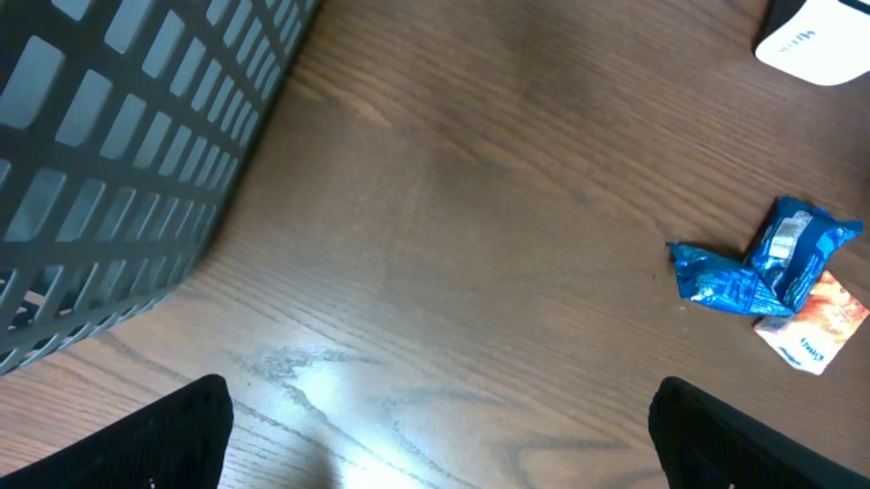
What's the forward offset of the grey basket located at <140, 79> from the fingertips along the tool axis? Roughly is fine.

12 centimetres

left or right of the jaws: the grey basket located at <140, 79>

left

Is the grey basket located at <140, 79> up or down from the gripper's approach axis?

up

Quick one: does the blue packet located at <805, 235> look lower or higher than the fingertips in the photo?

higher

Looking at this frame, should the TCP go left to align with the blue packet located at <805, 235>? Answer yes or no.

no

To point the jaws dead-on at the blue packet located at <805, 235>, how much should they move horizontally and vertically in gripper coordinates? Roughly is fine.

30 centimetres to the right, then 8 centimetres down

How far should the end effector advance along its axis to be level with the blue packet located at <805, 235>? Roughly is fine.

25 centimetres

